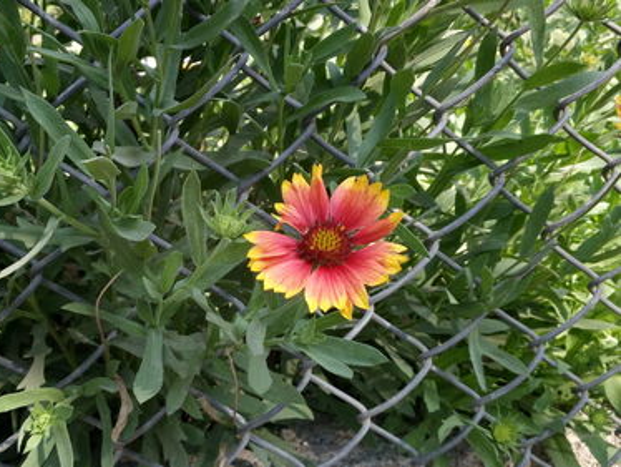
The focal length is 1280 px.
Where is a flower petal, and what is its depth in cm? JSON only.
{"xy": [304, 201], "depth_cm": 58.7}
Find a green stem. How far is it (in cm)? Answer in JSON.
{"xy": [156, 168], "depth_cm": 56.8}
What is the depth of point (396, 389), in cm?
76.4
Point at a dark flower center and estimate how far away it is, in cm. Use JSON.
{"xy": [326, 245], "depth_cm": 58.3}
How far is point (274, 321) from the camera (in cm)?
59.6
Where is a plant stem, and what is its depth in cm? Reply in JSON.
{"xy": [65, 216], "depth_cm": 55.5}
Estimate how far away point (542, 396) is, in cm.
77.9
